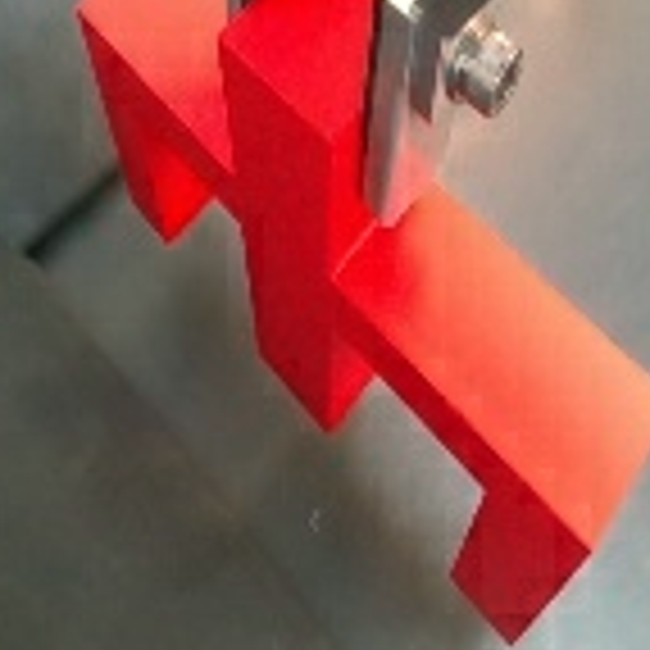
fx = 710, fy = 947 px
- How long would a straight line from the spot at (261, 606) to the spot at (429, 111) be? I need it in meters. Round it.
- 0.13 m
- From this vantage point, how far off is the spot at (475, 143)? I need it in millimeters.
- 289 mm
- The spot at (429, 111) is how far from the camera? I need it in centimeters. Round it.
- 12 cm
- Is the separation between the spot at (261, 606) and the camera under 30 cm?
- yes
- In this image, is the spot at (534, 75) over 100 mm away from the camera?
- yes
